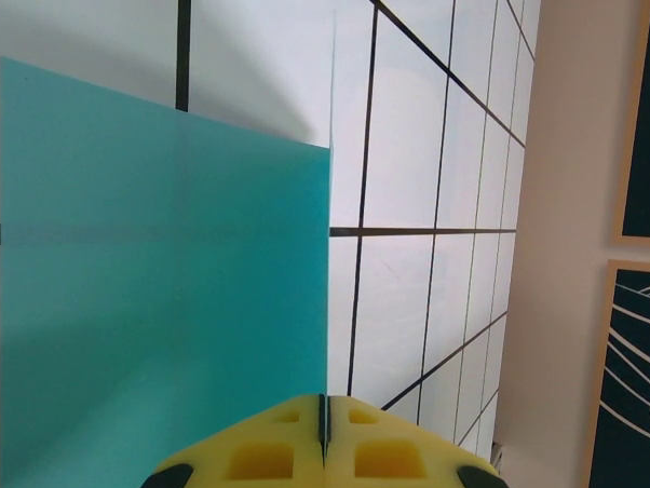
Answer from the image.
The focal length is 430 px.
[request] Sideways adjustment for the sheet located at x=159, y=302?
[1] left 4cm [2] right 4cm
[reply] 1
